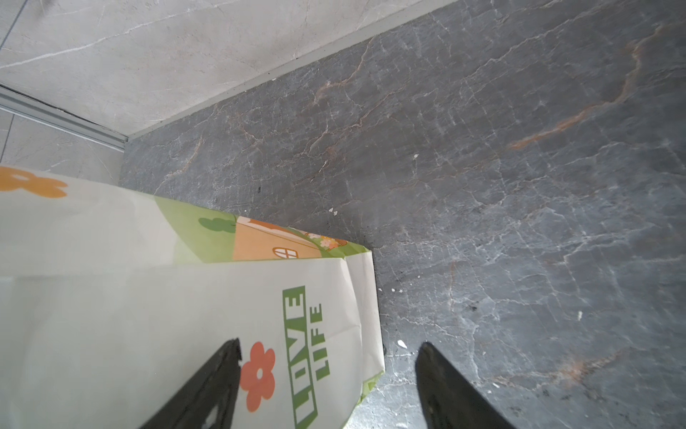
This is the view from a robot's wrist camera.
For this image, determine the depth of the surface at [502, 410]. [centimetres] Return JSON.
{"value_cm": 19}
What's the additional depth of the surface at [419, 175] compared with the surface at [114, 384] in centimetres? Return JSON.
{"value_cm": 18}
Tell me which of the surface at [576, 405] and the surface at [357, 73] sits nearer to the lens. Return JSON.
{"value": "surface at [576, 405]"}
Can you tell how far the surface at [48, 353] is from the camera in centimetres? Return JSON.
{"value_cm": 6}
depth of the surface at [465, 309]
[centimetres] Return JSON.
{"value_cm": 21}
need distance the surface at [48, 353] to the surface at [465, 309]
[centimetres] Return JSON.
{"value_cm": 25}
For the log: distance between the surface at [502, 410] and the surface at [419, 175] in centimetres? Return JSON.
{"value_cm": 20}
